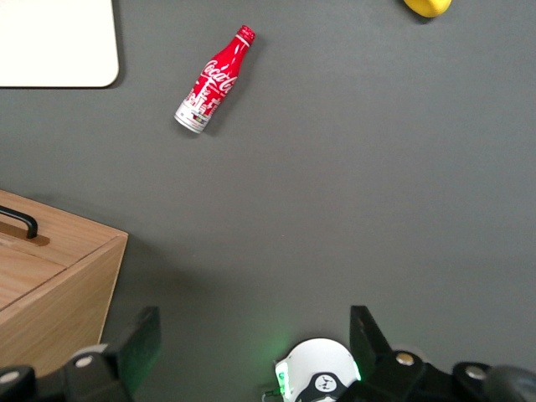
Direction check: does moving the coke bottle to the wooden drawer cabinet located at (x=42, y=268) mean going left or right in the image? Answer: left
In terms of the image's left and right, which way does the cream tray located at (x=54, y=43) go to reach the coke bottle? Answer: right
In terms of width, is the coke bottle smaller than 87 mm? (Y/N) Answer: Y
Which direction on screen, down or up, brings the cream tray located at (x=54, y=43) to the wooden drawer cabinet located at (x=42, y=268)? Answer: down
